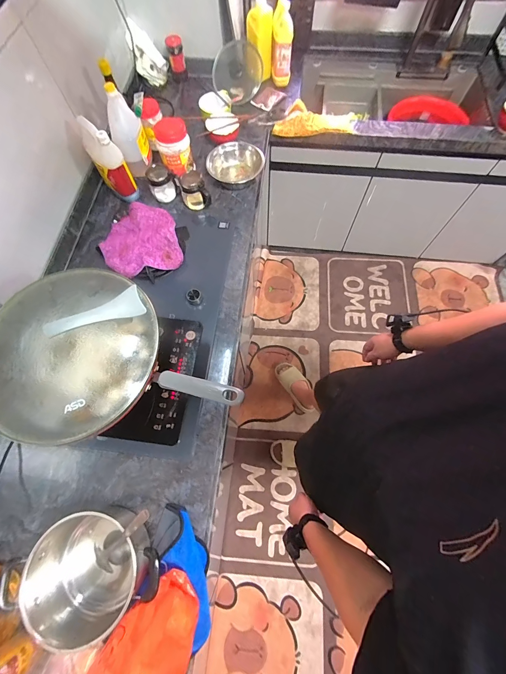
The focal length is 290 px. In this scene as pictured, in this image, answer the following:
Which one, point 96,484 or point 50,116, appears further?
point 50,116

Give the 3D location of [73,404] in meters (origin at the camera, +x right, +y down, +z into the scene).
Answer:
(-0.323, 0.121, 0.517)

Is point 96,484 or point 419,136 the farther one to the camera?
point 419,136

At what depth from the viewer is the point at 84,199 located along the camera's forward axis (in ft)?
3.15

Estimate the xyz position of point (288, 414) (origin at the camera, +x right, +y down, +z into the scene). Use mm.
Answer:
(182, 404, 1495)

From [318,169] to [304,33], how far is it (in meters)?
0.53

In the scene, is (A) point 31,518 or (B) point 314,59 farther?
(B) point 314,59

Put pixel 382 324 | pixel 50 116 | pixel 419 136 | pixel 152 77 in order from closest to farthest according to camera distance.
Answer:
1. pixel 50 116
2. pixel 419 136
3. pixel 152 77
4. pixel 382 324

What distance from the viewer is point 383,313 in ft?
5.42

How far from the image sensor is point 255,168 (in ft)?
3.40

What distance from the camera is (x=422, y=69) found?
1.22 meters

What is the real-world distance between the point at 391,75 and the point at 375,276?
930 mm

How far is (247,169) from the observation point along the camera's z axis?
1.04 meters

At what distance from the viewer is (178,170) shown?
95.3 cm

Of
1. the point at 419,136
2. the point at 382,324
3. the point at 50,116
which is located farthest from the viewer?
the point at 382,324

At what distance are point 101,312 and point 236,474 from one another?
1.17m

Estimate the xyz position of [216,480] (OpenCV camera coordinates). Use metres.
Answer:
(-0.089, 0.352, 0.704)

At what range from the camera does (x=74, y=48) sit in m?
0.86

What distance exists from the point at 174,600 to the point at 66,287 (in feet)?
2.19

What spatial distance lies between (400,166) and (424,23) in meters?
0.51

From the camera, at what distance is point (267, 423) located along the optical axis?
1.49 m

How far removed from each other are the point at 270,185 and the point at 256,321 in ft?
2.32

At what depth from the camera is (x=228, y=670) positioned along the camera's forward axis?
1215mm
